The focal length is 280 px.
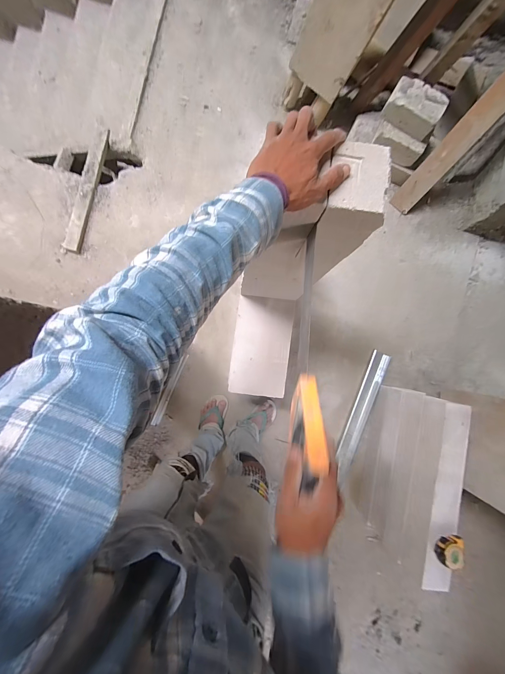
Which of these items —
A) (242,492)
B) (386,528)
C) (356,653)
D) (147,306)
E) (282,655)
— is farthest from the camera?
(356,653)

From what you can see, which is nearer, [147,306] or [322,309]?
[147,306]

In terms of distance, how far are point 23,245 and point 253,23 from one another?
150.6cm

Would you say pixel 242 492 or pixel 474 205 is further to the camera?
pixel 474 205

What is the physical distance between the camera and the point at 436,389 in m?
1.275

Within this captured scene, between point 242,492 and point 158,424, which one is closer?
point 242,492

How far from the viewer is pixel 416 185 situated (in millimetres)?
1234

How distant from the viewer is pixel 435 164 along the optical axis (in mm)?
1149

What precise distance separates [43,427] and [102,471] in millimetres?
35

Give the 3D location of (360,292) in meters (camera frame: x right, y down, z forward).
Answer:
(0.533, -0.218, 1.357)

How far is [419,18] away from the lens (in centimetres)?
97.1

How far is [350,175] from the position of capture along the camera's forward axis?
38.2 centimetres

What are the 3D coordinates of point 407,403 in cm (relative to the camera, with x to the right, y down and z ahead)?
(60.8, 26.2, 108.2)

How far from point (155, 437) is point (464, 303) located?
5.304 ft

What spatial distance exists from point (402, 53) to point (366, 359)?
4.099 ft

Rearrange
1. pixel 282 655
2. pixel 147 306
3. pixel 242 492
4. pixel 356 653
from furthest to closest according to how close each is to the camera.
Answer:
pixel 356 653
pixel 242 492
pixel 282 655
pixel 147 306

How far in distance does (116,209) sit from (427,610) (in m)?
2.329

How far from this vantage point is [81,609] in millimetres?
130

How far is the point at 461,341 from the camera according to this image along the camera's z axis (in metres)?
1.304

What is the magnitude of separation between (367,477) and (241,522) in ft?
2.926

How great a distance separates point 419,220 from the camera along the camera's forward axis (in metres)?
1.322

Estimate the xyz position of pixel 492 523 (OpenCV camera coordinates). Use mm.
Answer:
(1292, 1000, 1480)

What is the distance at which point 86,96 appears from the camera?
146.2 cm
